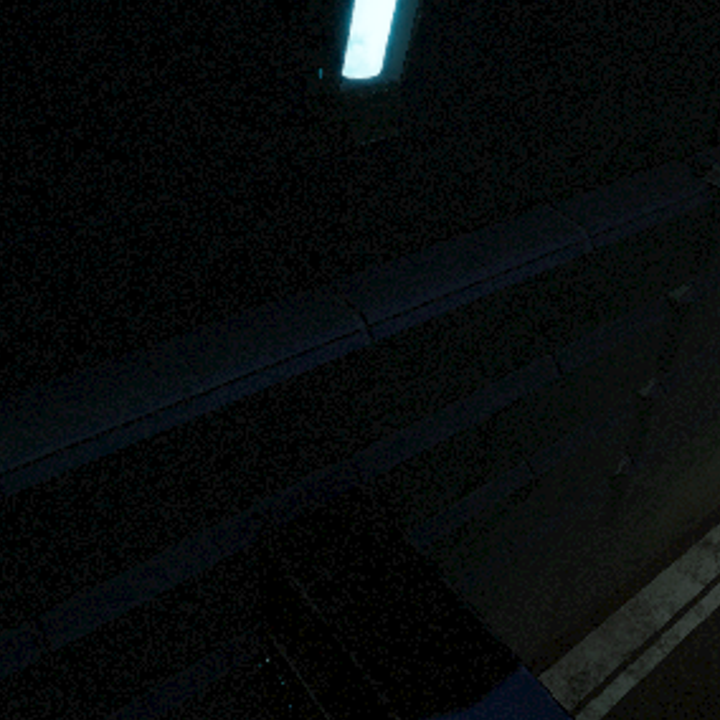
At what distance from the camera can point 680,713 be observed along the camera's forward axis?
8.43m

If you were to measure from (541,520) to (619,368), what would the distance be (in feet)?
4.57

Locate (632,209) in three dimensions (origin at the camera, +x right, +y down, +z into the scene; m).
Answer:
(1.60, -0.88, 4.51)

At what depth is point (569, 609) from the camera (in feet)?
28.3

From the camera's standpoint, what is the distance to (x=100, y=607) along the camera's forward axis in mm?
3683

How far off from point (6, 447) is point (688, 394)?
533 centimetres

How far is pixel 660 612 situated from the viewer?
930cm

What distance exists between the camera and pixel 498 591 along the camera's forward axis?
6374 mm

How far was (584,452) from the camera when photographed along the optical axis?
19.3 ft

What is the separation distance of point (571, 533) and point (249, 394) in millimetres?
4194

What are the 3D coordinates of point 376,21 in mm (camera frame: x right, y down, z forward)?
(65, -1173, 2737)

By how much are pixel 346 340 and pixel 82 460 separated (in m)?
1.12

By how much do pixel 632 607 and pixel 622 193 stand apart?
248 inches

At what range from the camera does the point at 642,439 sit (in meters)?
6.54

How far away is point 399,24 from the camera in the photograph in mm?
2889

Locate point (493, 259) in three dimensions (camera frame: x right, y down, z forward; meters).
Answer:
(0.69, -0.51, 4.03)

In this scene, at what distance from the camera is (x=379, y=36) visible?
110 inches
